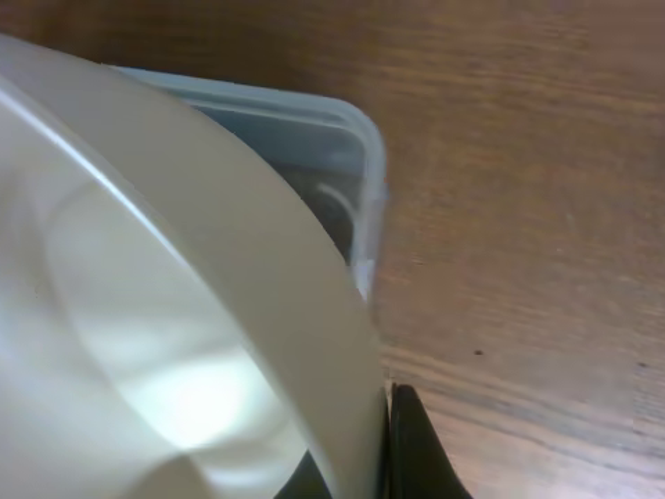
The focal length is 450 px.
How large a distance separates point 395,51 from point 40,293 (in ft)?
0.654

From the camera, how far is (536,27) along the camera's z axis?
224 mm

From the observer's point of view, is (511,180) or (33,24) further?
(33,24)

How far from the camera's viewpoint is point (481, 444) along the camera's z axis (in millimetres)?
230

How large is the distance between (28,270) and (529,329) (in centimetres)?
21.2

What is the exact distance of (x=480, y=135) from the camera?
0.757ft

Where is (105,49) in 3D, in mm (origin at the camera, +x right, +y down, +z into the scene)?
(-138, -123, 283)

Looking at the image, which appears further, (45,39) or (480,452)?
(45,39)

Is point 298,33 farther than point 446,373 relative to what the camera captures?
Yes

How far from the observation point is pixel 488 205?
0.230 metres

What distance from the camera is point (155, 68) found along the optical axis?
275mm

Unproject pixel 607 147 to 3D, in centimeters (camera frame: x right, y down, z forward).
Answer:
(13.9, -5.1, 21.6)

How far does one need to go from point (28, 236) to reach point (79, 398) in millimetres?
50

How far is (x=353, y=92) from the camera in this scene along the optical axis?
0.246 m

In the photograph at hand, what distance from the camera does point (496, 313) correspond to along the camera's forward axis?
22.8 centimetres

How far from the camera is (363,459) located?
68 mm

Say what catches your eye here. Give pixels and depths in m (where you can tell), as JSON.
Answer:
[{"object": "big cream bowl", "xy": [132, 305], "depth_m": 0.131}, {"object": "container", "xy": [338, 132]}]

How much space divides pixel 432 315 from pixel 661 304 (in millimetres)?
112
